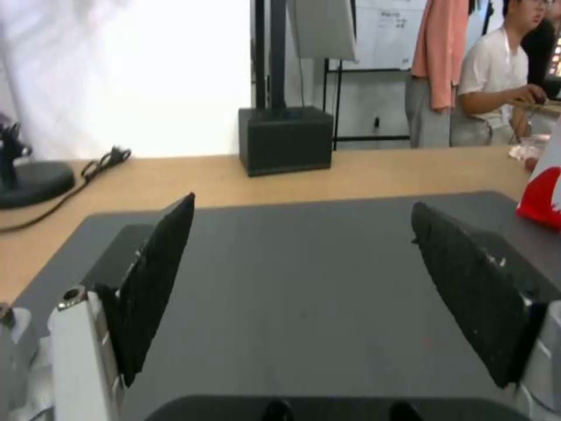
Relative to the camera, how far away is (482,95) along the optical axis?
176.8cm

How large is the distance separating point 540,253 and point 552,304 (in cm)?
47.0

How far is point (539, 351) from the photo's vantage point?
0.247 feet

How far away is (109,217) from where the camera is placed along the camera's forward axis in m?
0.479

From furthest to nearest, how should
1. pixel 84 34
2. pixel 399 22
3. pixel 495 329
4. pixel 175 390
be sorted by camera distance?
pixel 399 22 → pixel 84 34 → pixel 175 390 → pixel 495 329

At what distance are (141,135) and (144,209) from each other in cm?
26.8

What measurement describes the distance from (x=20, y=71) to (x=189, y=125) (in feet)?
1.217

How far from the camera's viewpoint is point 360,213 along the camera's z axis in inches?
19.91

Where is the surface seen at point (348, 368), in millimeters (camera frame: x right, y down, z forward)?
(66, 112, 270)

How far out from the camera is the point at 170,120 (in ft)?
2.337

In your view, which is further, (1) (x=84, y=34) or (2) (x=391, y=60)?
(2) (x=391, y=60)

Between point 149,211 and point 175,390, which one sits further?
point 149,211

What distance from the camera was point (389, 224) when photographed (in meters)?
0.479

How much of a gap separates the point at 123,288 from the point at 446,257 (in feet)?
0.368

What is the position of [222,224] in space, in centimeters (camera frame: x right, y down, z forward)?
(-9.3, 1.5, 46.6)

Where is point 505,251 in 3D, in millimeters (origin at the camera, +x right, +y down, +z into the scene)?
(73, 10, 90)

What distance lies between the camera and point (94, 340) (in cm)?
6.7

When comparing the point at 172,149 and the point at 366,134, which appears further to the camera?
the point at 366,134

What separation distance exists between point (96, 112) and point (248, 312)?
0.603 m

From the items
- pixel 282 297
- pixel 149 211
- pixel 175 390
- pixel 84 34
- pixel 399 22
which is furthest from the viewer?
pixel 399 22

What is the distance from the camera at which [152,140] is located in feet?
2.359

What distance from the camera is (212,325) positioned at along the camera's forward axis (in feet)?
1.000

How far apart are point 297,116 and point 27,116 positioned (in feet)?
2.077
